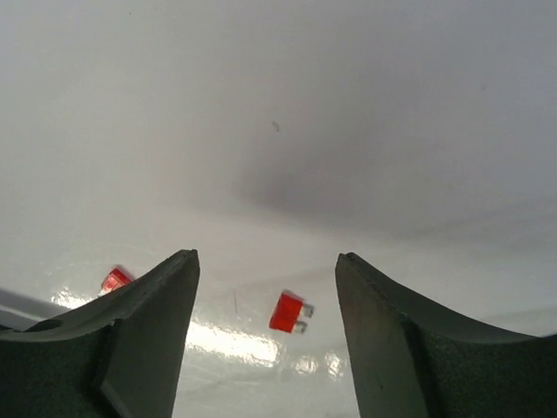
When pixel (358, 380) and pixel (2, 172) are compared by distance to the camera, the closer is pixel (358, 380).
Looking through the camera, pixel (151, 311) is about 9.1 cm away.
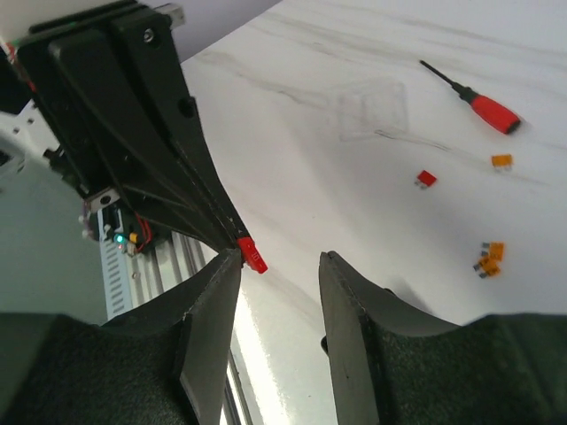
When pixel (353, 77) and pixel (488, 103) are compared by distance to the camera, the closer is pixel (488, 103).
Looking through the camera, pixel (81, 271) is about 52.4 cm away.
